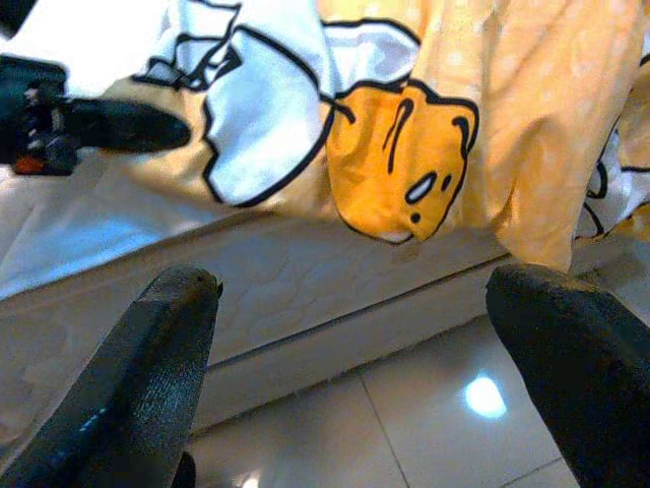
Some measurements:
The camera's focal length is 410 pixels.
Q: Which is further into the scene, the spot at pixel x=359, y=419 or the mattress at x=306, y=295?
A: The spot at pixel x=359, y=419.
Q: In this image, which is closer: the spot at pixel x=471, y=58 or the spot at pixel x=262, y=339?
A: The spot at pixel x=471, y=58.
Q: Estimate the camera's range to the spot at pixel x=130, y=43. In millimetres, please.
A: About 304 millimeters.
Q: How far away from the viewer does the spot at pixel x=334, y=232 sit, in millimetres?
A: About 367 millimeters.
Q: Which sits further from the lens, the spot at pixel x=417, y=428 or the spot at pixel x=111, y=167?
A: The spot at pixel x=417, y=428.
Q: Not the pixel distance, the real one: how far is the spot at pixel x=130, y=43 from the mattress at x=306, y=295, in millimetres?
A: About 270 millimeters.
